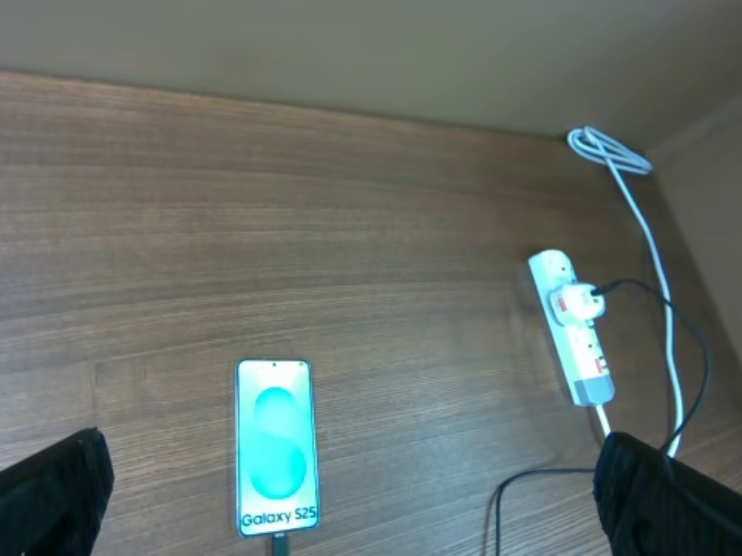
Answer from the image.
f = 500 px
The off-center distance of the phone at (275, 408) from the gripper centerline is 7.6 cm left.
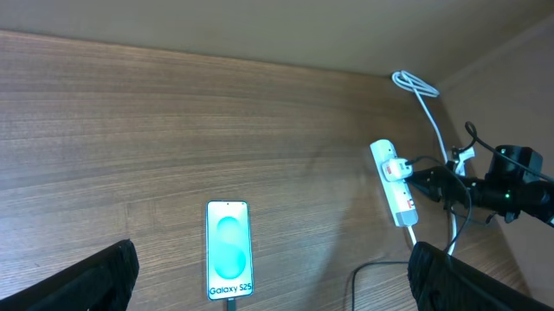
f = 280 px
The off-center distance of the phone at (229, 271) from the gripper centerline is 7.2 cm left.
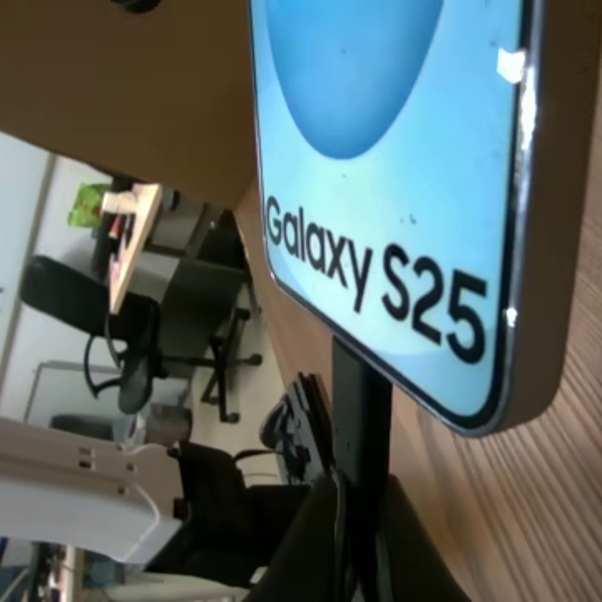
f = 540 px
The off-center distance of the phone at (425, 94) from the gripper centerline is 0.7 cm right.
